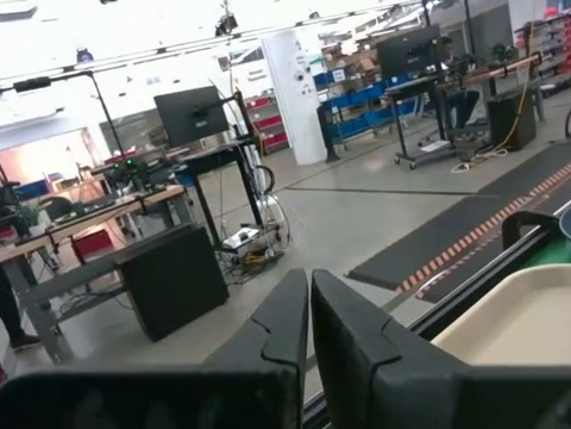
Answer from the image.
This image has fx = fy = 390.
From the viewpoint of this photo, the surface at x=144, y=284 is 241.0 centimetres away.
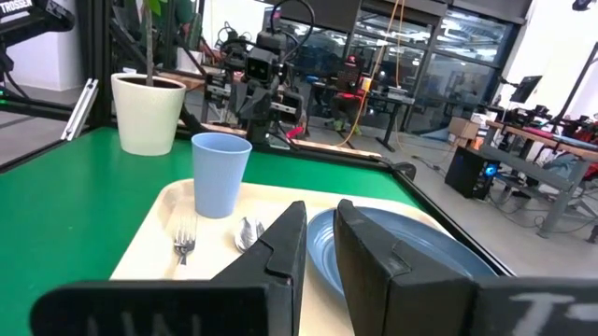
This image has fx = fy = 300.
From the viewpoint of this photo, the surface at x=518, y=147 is 352.5 centimetres away.
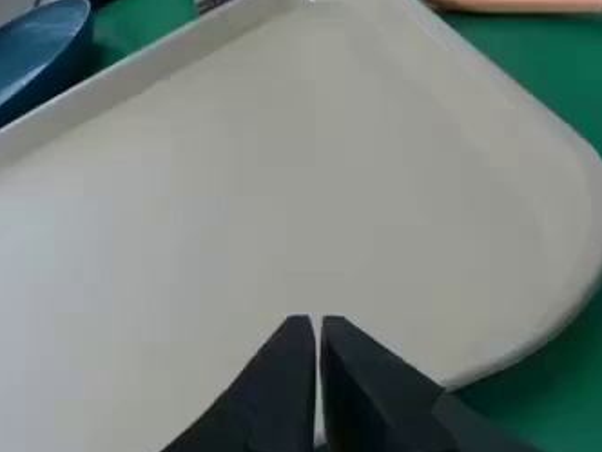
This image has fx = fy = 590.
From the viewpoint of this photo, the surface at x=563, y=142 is 19.0 centimetres away.
